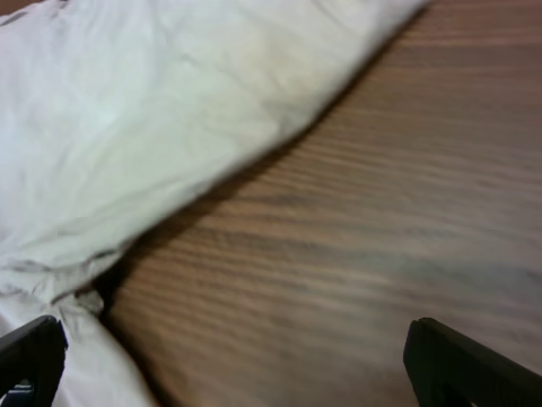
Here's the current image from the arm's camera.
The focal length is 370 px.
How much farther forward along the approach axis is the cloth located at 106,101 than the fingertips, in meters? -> 0.216 m
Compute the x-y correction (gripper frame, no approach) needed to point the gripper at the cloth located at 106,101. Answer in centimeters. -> 10.0 cm left, then 2.5 cm up
